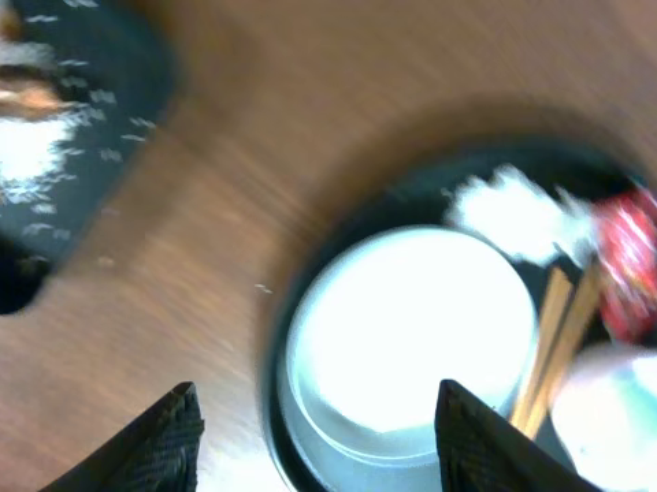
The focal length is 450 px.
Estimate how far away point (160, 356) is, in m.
0.32
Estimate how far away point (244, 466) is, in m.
0.35
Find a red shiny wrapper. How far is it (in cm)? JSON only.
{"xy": [628, 216], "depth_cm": 31.8}
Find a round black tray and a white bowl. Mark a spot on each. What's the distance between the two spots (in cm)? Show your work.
Round black tray: at (564, 164), depth ≈ 32.1 cm
White bowl: at (416, 316), depth ≈ 33.7 cm
Difference in the image plane ≈ 15.4 cm
Depth difference = 33.7 − 32.1 = 1.6 cm
Distance = √(difference in the image plane² + depth difference²) = √(15.4² + 1.6²) = 15.5 cm
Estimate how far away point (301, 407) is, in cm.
32.2
